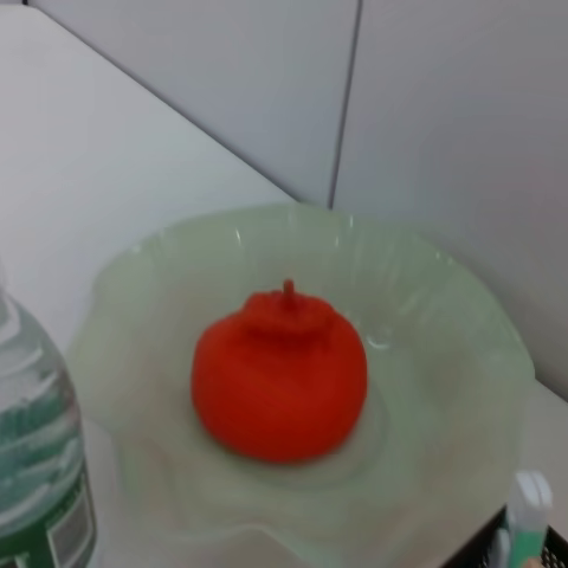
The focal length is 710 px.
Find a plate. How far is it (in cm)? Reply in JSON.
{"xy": [471, 354], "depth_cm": 38.0}
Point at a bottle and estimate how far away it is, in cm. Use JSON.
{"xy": [33, 472], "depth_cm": 21.9}
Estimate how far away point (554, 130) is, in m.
0.36
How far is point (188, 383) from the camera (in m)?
0.37
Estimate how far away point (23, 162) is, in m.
0.50
